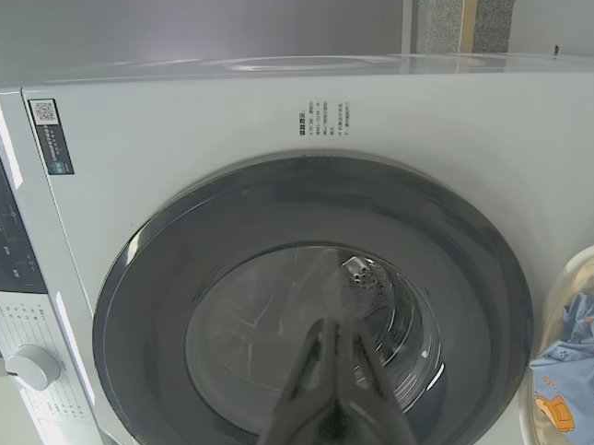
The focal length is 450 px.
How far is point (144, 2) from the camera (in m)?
1.220
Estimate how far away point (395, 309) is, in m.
0.582
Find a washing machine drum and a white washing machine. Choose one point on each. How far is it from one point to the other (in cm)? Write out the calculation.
Washing machine drum: at (316, 236), depth ≈ 44.5 cm
White washing machine: at (192, 204), depth ≈ 39.3 cm
Gap across the image ≈ 10.7 cm
Depth gap = 44.5 - 39.3 = 5.2 cm
Distance = √(gap across the image² + depth gap²) = √(10.7² + 5.2²) = 11.9 cm
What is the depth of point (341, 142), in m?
0.423
